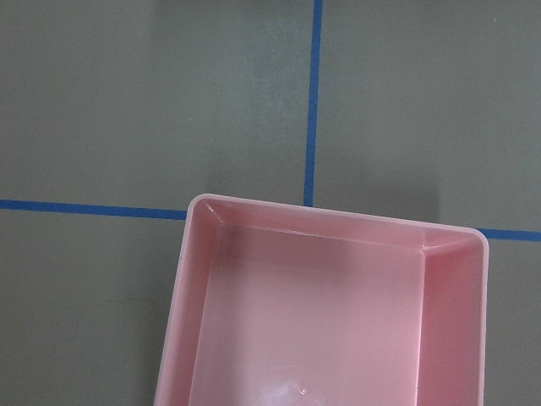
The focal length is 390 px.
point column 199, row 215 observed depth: 13.4 in
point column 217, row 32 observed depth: 18.1 in
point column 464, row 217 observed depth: 16.7 in
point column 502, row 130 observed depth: 17.4 in
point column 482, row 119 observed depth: 17.4 in
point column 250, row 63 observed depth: 17.8 in
